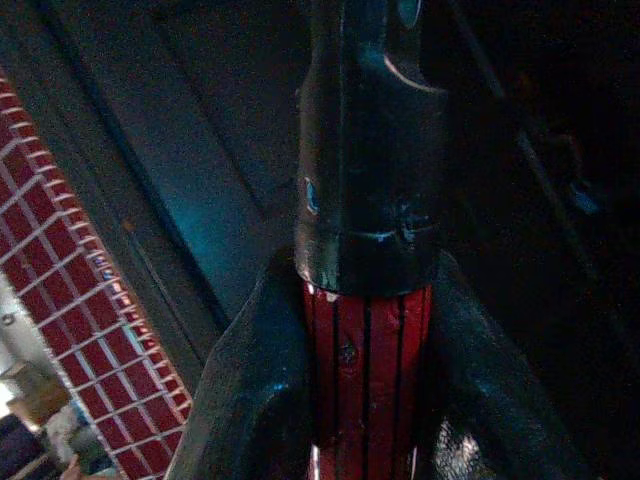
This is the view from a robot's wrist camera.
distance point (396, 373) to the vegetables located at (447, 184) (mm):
no vegetables in this image
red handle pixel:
(368, 370)
